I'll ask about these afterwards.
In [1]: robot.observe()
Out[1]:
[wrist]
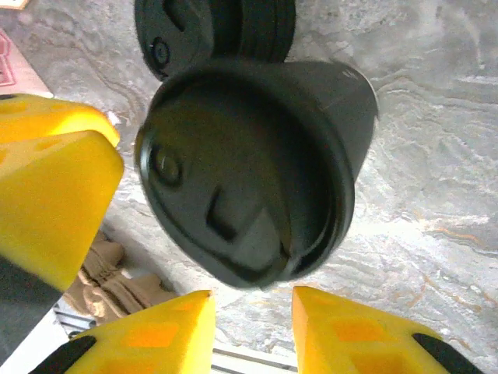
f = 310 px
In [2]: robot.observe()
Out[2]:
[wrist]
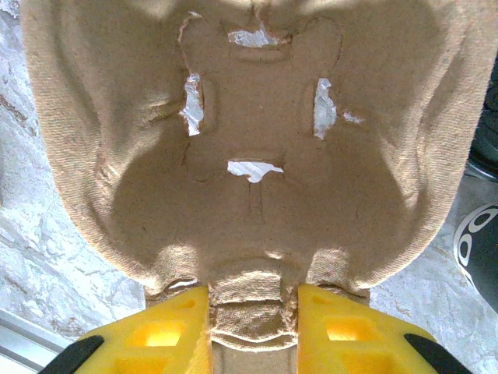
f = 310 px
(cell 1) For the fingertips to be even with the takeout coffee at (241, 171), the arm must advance 2.1 centimetres.
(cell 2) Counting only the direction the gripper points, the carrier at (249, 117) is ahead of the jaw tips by 2.9 centimetres.
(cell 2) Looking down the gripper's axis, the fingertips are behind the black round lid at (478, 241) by 7.4 centimetres.
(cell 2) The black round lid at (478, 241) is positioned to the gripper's right.
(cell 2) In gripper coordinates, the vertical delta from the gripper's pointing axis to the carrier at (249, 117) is 5.0 centimetres up.
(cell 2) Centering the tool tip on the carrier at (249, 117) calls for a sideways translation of 0.1 centimetres left.
